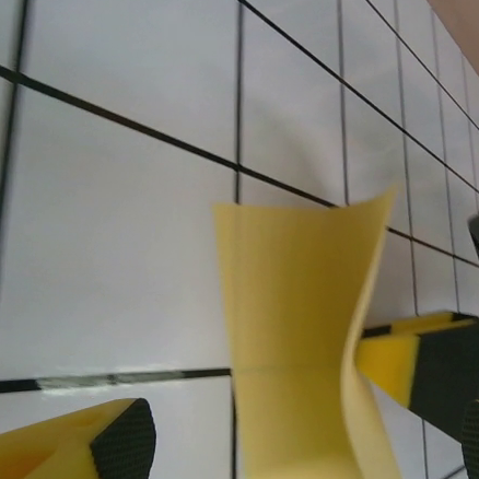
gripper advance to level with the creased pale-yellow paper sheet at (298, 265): 15.0cm
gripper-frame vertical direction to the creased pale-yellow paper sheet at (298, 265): down
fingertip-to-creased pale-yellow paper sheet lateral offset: 0.5cm to the left
